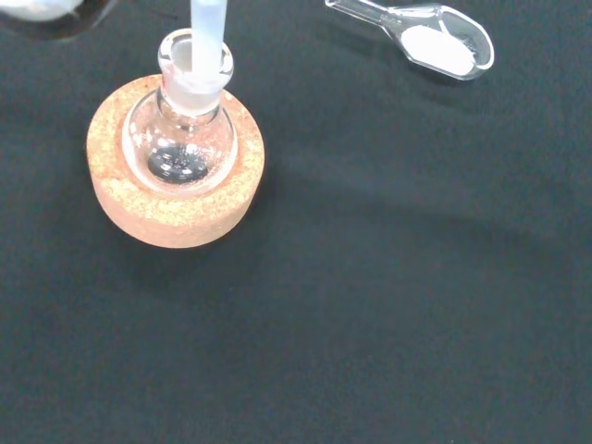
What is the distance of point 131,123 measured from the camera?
0.244 metres

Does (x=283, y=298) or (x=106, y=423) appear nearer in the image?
(x=106, y=423)

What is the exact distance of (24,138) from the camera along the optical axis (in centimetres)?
27.0

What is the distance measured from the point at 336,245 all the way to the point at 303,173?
0.043m

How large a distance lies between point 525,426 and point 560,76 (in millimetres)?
226

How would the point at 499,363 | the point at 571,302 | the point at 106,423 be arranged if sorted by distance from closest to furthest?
1. the point at 106,423
2. the point at 499,363
3. the point at 571,302

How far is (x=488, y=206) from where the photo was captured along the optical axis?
32.3cm

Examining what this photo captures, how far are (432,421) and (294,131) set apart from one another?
0.536 feet

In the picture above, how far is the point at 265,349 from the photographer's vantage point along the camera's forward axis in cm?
26.3

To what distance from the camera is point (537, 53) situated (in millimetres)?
376

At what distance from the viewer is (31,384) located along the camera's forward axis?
9.23 inches

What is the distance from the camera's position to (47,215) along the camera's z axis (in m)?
0.260

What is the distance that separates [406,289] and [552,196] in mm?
116

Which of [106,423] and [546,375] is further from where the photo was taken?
[546,375]

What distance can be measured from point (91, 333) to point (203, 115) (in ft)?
0.353

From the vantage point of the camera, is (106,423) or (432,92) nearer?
(106,423)

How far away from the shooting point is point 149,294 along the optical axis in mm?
259

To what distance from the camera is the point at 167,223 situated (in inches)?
9.58

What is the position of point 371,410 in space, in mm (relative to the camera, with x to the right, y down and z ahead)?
(34, 88, 266)

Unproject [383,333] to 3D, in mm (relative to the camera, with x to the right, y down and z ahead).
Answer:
(42, 55, 280)

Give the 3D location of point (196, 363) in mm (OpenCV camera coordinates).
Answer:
(-46, 63, 253)

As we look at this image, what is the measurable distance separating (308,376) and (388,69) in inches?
7.38

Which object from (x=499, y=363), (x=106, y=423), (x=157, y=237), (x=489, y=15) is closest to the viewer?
(x=106, y=423)
